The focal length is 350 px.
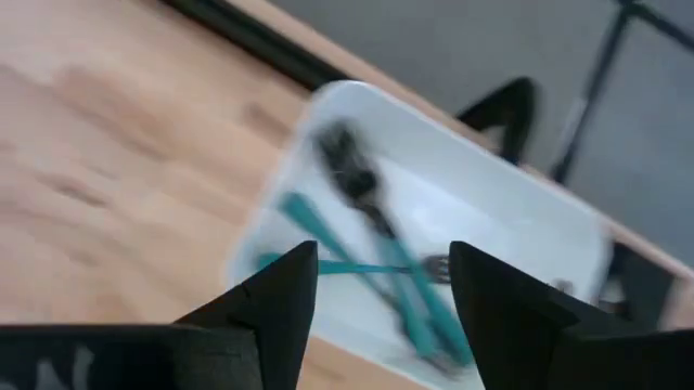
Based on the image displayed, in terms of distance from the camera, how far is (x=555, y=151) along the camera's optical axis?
4.179ft

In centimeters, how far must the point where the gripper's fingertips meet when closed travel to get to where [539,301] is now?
4.9

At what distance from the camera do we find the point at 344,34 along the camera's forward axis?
3.852ft

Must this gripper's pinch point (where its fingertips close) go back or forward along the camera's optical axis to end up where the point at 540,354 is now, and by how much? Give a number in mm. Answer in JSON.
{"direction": "back", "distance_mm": 45}

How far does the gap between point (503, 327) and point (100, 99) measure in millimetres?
286

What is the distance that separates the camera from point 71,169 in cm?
23.6

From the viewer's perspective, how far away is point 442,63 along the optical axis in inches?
48.43

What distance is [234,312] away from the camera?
0.064 metres

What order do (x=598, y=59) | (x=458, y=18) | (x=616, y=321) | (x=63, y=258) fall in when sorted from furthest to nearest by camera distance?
(x=598, y=59) → (x=458, y=18) → (x=63, y=258) → (x=616, y=321)

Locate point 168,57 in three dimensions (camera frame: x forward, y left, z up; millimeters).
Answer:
(256, 135, 102)

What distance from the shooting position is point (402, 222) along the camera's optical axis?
270 mm

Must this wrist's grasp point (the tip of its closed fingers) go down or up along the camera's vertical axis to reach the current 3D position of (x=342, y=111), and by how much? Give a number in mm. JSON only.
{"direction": "up", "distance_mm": 67}

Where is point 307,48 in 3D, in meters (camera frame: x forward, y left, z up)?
(0.267, 0.035, 0.113)

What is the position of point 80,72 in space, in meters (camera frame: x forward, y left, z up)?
(0.244, 0.191, 0.087)

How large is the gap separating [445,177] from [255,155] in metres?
0.139

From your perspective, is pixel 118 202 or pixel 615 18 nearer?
pixel 118 202

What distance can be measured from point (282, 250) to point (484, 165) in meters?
0.148

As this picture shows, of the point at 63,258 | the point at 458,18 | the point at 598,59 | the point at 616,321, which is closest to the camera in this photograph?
the point at 616,321

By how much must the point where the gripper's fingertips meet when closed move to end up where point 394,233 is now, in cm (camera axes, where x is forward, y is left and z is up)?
(15.9, -2.0, -0.9)

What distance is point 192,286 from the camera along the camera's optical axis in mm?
242

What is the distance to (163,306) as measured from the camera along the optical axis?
23.7 centimetres

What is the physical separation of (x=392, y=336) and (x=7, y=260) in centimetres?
26.1

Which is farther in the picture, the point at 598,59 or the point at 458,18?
the point at 598,59

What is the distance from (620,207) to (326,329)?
145.5 centimetres

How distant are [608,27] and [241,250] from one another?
1.746 metres

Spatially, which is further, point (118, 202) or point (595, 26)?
point (595, 26)

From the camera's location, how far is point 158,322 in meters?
0.236
